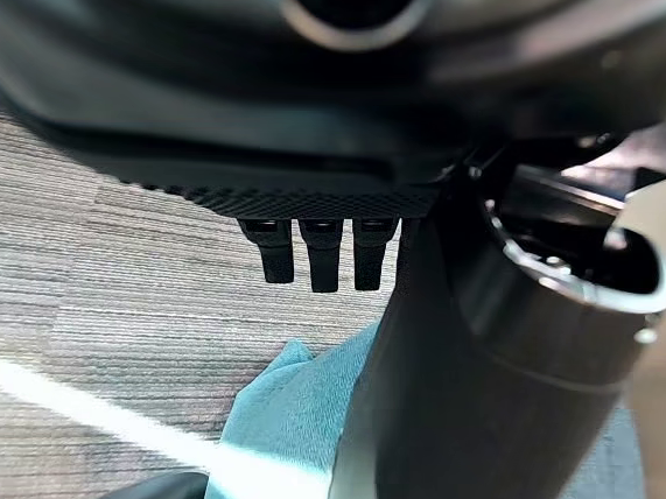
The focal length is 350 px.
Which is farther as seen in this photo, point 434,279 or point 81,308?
point 81,308

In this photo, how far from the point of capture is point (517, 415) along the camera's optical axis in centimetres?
6.1

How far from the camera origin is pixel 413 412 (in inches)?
2.89

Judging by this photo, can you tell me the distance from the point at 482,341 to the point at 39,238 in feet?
2.124

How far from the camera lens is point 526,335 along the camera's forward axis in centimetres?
5.5

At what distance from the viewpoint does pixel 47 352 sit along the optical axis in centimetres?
48.8

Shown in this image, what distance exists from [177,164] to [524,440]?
78mm

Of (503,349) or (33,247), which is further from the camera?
(33,247)

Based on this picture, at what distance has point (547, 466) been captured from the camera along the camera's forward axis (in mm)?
62

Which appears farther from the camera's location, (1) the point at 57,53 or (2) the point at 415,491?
(2) the point at 415,491

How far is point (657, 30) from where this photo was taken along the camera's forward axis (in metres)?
0.043

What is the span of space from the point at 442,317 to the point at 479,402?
17 millimetres

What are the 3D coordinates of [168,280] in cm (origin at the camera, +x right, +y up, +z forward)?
(-25.5, -4.8, 56.4)

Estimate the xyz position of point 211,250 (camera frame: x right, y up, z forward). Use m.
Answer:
(-0.200, -0.001, 0.597)

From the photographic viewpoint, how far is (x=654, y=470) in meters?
0.176

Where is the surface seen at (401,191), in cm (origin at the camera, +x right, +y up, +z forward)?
(1.5, 1.3, 7.7)

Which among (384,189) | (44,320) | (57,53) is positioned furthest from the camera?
(44,320)

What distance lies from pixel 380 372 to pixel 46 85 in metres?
0.078

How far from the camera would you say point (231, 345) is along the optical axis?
56.2 cm

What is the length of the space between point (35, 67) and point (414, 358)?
7.7cm

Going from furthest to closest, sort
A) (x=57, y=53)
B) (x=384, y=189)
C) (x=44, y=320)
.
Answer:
1. (x=44, y=320)
2. (x=384, y=189)
3. (x=57, y=53)

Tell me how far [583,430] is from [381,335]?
4.2cm

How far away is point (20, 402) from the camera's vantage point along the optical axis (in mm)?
460
